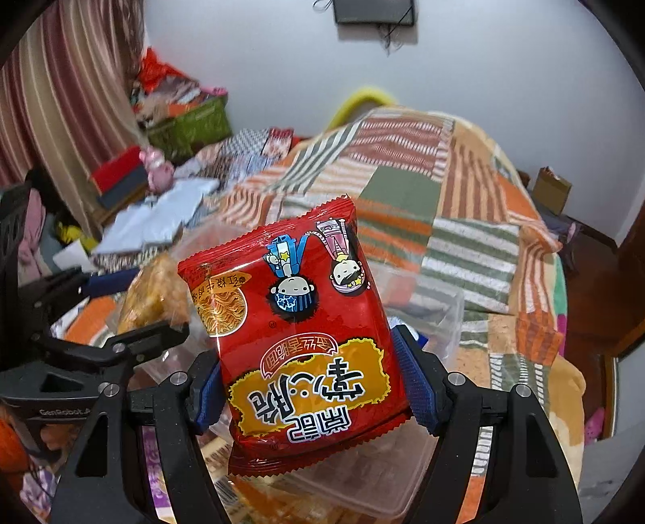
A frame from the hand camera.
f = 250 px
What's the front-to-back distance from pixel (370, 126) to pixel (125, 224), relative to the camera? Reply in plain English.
That's about 8.5 in.
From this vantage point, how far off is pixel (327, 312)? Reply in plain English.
Close to 3.8 in.
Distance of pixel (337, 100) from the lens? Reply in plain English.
Its depth is about 47.4 in.
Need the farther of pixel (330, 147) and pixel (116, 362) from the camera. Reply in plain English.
The more distant is pixel (330, 147).
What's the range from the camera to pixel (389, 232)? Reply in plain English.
11.1 in, roughly.
